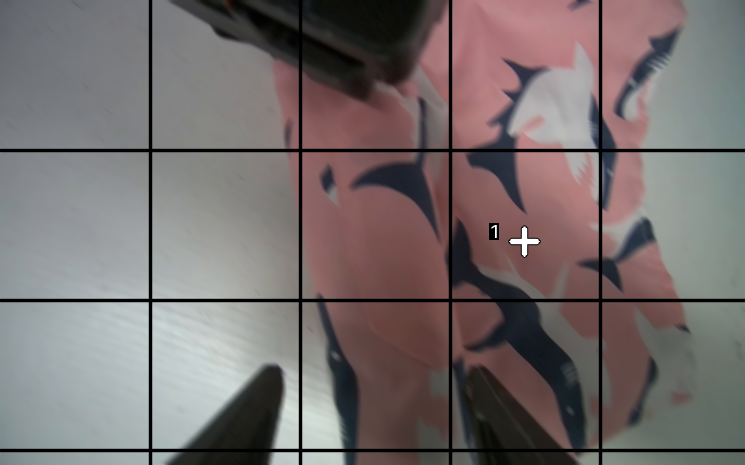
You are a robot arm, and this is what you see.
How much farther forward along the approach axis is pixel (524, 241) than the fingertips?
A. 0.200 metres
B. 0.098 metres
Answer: B. 0.098 metres
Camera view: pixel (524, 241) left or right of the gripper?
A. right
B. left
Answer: A. right
